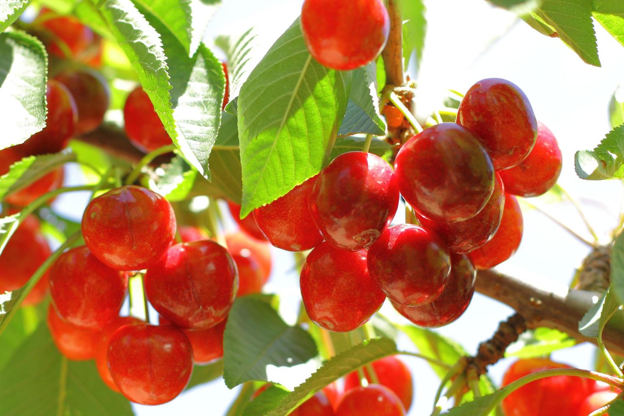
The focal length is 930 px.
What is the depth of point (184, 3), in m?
0.29
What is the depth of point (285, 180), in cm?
23.6
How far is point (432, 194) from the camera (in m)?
0.22
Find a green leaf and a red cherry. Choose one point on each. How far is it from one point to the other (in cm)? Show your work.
Green leaf: at (286, 119), depth ≈ 23.6 cm
Red cherry: at (444, 174), depth ≈ 22.3 cm
Difference in the image plane ≈ 4.1 cm
Depth difference = 23.6 - 22.3 = 1.3 cm
Distance = √(difference in the image plane² + depth difference²) = √(4.1² + 1.3²) = 4.3 cm
